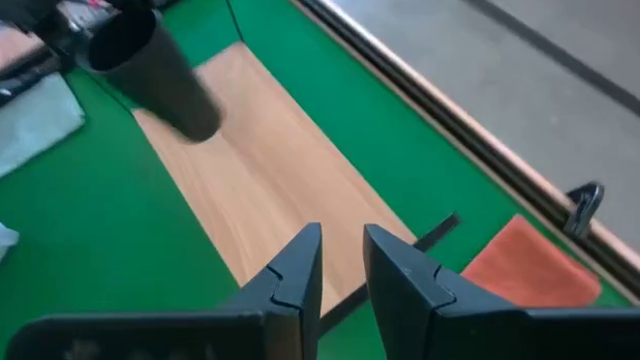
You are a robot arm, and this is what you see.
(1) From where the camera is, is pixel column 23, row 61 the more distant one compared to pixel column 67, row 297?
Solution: yes
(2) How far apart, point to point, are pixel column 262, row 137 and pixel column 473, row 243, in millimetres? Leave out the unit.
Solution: 311
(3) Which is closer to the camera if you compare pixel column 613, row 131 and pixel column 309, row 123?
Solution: pixel column 309, row 123
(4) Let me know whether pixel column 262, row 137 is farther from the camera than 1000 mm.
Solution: no
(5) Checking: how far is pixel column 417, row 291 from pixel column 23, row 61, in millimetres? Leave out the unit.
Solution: 791
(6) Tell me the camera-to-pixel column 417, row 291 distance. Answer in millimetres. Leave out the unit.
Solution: 66
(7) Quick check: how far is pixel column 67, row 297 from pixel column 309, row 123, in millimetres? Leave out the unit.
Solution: 402
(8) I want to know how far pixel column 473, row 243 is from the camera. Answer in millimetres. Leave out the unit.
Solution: 430
